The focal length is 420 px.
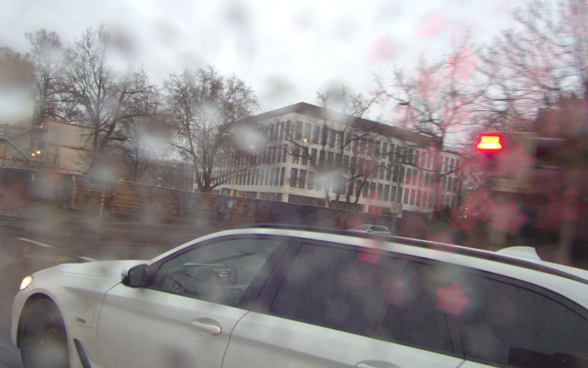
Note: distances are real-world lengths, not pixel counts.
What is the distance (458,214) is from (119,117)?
2028 centimetres

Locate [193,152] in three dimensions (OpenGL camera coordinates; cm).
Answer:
(-1526, 451, -6222)

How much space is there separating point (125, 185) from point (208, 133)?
1502 inches

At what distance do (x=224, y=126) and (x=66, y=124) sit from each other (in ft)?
69.2

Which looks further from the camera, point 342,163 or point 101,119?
point 342,163

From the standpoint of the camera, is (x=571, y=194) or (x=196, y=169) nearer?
(x=571, y=194)

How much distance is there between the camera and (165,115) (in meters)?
27.3

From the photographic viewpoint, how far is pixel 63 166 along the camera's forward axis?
50410mm

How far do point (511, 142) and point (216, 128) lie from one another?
47804 millimetres

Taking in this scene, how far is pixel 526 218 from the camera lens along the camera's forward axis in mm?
25287

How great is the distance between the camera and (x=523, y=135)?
6.26 m

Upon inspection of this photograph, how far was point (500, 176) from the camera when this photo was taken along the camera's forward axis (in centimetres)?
629

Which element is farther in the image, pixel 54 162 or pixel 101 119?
pixel 54 162

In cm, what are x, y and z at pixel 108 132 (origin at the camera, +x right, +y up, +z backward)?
(-1144, 302, -2524)

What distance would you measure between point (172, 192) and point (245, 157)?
6275 millimetres

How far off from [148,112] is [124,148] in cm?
276

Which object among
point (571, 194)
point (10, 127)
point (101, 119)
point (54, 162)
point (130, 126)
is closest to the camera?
point (571, 194)

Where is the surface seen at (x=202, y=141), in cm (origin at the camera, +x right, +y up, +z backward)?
(-1236, 544, -5551)

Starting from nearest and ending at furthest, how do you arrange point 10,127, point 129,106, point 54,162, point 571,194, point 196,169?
1. point 571,194
2. point 129,106
3. point 10,127
4. point 54,162
5. point 196,169

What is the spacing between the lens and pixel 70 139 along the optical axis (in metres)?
50.9

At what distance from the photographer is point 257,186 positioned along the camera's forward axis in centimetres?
7909

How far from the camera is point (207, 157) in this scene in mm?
60569

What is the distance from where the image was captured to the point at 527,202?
19.8 meters
